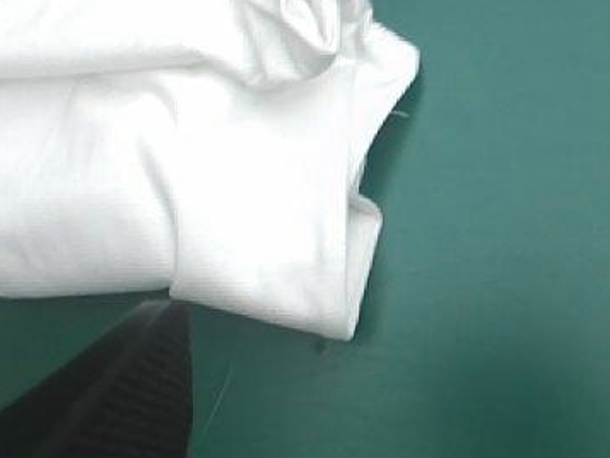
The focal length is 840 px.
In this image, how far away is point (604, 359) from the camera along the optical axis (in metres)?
0.291

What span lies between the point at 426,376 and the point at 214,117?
120mm

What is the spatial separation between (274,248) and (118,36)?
0.094 meters

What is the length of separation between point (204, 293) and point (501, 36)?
0.483 ft

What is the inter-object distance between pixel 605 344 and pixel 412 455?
7.8cm

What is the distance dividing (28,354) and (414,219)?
154 mm

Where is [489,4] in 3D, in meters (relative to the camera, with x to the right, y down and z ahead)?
(0.072, -0.088, 0.320)

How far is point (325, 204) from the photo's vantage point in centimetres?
29.9

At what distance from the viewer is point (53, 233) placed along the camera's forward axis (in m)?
0.323

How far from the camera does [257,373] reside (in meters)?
0.319

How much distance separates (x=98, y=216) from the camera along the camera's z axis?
32.0 centimetres

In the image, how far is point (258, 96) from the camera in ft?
1.010

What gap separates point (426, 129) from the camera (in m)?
0.319

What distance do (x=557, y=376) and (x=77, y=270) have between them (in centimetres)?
17.6

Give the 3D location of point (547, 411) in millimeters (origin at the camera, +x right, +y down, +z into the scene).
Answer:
(84, 63, 293)

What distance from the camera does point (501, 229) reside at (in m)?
0.306

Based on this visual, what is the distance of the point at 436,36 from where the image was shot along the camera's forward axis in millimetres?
323

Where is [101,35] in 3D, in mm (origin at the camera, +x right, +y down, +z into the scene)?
(-73, -70, 309)
